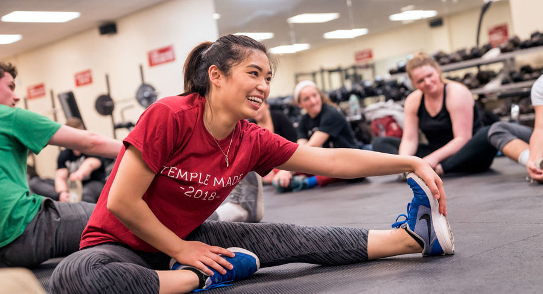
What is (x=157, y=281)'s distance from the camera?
4.75ft

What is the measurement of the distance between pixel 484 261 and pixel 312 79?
259 inches

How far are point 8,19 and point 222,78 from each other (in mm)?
7583

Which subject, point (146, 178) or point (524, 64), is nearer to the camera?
point (146, 178)

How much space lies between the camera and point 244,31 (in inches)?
308

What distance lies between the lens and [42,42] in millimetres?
10047

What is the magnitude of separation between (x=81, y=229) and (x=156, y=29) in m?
6.58

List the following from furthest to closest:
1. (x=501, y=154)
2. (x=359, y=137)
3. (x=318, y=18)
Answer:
(x=318, y=18), (x=359, y=137), (x=501, y=154)

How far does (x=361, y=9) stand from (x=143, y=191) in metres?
7.01

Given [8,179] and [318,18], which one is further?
[318,18]

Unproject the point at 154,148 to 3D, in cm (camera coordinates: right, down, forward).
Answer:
(-32, 0, 141)

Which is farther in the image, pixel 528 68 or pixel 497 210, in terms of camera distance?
pixel 528 68

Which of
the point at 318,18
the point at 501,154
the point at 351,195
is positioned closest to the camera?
the point at 351,195

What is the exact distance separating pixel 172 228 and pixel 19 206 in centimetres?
93

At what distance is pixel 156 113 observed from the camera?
144 centimetres

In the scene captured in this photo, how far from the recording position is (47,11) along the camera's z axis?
305 inches

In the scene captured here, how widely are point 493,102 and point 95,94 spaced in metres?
7.02

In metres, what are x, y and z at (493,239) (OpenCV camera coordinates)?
(0.77, 0.32, 1.78)

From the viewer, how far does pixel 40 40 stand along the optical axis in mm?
9812

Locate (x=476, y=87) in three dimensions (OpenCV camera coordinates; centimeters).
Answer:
(240, -69, 599)

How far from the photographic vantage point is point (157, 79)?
8.57 meters

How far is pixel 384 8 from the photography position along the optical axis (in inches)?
307

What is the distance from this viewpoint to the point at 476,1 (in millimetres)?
7863
